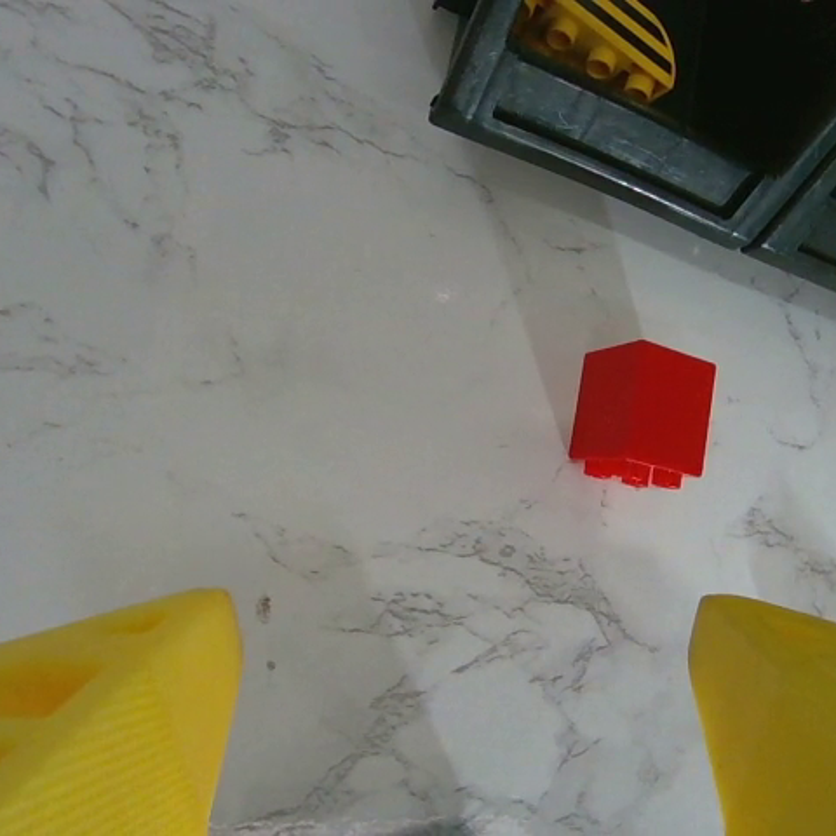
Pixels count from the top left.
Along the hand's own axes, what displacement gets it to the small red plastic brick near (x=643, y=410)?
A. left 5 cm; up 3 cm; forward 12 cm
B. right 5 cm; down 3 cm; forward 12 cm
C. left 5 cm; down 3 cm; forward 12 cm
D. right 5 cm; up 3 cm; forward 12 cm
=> B. right 5 cm; down 3 cm; forward 12 cm
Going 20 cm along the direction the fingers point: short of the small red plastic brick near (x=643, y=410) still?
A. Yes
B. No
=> B. No
